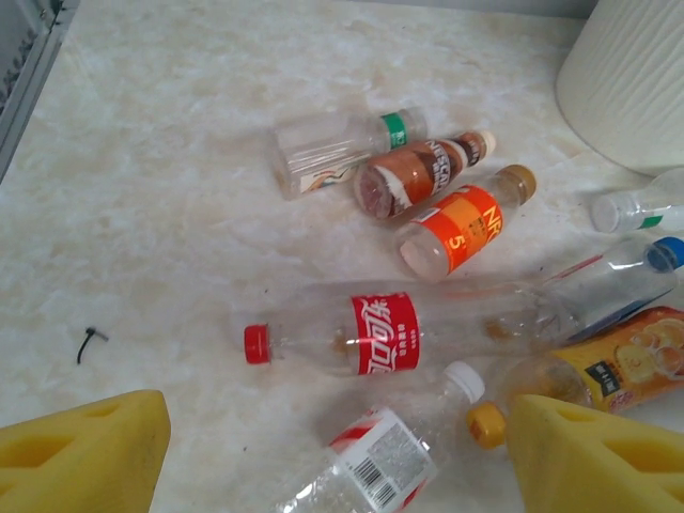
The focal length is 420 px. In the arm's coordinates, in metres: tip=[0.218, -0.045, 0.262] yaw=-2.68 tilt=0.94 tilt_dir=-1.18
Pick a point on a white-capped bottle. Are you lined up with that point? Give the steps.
White-capped bottle: pixel (374, 465)
Going straight down, the gripper lands at: (304, 459)
Error right in the image ~ 0.042 m
Error up in the image ~ -0.005 m
Image right, in the arm's axes = (cos(yaw), sin(yaw)) = (cos(-2.68), sin(-2.68)) = (-0.895, -0.445)
Image up, in the arm's axes = (-sin(yaw), cos(yaw)) = (0.445, -0.895)
Move = error right * image right + error up * image up = 0.042 * (-0.895, -0.445) + (-0.005) * (0.445, -0.895) = (-0.040, -0.014) m
Goal = tip + move = (0.218, -0.045) + (-0.040, -0.014) = (0.178, -0.059) m
Distance to move = sqrt((-0.040)**2 + (-0.014)**2) = 0.042 m
Lined up (within 0.02 m)? 0.042 >= 0.02, so no
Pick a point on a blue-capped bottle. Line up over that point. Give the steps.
Blue-capped bottle: pixel (631, 273)
Going straight down, the gripper lands at: (304, 459)
Error right in the image ~ 0.305 m
Error up in the image ~ 0.163 m
Image right, in the arm's axes = (cos(yaw), sin(yaw)) = (cos(-2.68), sin(-2.68)) = (-0.895, -0.445)
Image up, in the arm's axes = (-sin(yaw), cos(yaw)) = (0.445, -0.895)
Move = error right * image right + error up * image up = 0.305 * (-0.895, -0.445) + 0.163 * (0.445, -0.895) = (-0.200, -0.282) m
Goal = tip + move = (0.218, -0.045) + (-0.200, -0.282) = (0.018, -0.327) m
Distance to move = sqrt((-0.200)**2 + (-0.282)**2) = 0.346 m
Lined up already (within 0.02 m)? 0.346 >= 0.02, so no
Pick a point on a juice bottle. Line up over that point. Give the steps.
Juice bottle: pixel (599, 369)
Going straight down, the gripper lands at: (304, 459)
Error right in the image ~ 0.210 m
Error up in the image ~ 0.059 m
Image right, in the arm's axes = (cos(yaw), sin(yaw)) = (cos(-2.68), sin(-2.68)) = (-0.895, -0.445)
Image up, in the arm's axes = (-sin(yaw), cos(yaw)) = (0.445, -0.895)
Move = error right * image right + error up * image up = 0.210 * (-0.895, -0.445) + 0.059 * (0.445, -0.895) = (-0.162, -0.146) m
Goal = tip + move = (0.218, -0.045) + (-0.162, -0.146) = (0.056, -0.191) m
Distance to move = sqrt((-0.162)**2 + (-0.146)**2) = 0.218 m
Lined up already (within 0.02 m)? 0.218 >= 0.02, so no
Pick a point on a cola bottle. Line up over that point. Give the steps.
Cola bottle: pixel (385, 332)
Going straight down, the gripper lands at: (304, 459)
Error right in the image ~ 0.053 m
Error up in the image ~ 0.082 m
Image right, in the arm's axes = (cos(yaw), sin(yaw)) = (cos(-2.68), sin(-2.68)) = (-0.895, -0.445)
Image up, in the arm's axes = (-sin(yaw), cos(yaw)) = (0.445, -0.895)
Move = error right * image right + error up * image up = 0.053 * (-0.895, -0.445) + 0.082 * (0.445, -0.895) = (-0.011, -0.097) m
Goal = tip + move = (0.218, -0.045) + (-0.011, -0.097) = (0.207, -0.142) m
Distance to move = sqrt((-0.011)**2 + (-0.097)**2) = 0.098 m
Lined up already (within 0.02 m)? 0.098 >= 0.02, so no
